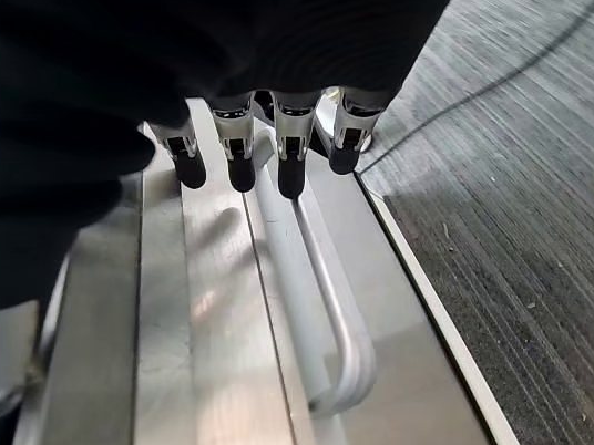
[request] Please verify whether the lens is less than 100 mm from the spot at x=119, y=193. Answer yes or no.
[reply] Yes.
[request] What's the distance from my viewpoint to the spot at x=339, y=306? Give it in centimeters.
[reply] Approximately 11.0 cm.
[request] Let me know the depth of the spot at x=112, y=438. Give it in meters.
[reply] Approximately 0.092 m.
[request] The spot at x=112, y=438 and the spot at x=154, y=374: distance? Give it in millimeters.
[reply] Approximately 21 mm.
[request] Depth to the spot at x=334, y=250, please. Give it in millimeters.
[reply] Approximately 126 mm.
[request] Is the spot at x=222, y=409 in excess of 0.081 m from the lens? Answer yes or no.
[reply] Yes.
